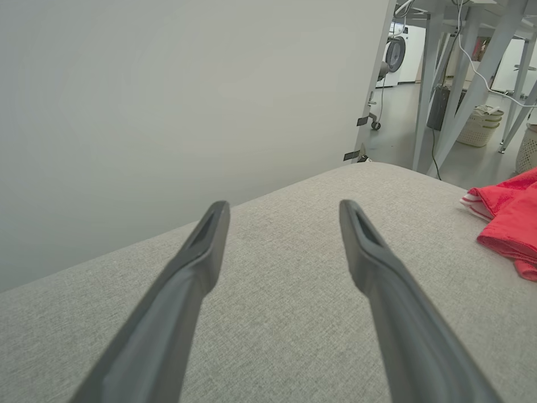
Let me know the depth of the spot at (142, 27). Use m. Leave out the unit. 0.353
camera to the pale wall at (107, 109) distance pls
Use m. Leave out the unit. 0.377
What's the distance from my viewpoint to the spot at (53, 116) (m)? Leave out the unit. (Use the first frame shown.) 0.344
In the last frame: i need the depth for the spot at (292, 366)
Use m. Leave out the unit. 0.181
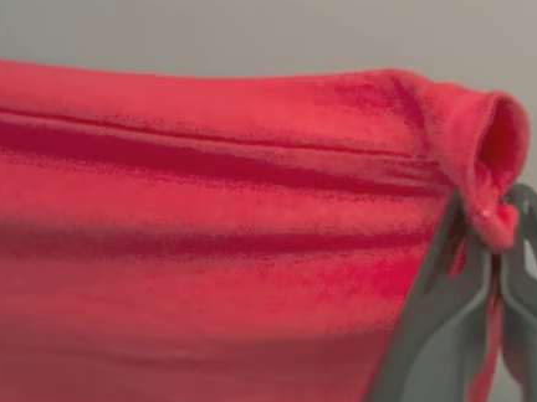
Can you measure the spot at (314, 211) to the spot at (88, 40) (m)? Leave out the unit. 0.204
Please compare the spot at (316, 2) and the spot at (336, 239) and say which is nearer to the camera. spot at (336, 239)
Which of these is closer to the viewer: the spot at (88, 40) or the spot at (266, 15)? spot at (266, 15)
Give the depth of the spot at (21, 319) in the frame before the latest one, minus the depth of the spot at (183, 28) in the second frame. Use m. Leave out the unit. -0.088
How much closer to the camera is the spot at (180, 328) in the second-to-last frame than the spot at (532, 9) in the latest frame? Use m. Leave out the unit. 0.152
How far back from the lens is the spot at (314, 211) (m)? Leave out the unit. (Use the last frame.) 0.157
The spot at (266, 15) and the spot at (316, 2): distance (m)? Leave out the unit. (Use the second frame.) 0.024
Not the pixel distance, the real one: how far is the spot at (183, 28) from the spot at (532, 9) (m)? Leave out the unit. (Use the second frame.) 0.156
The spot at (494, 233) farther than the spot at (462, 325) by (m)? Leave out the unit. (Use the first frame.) 0.083
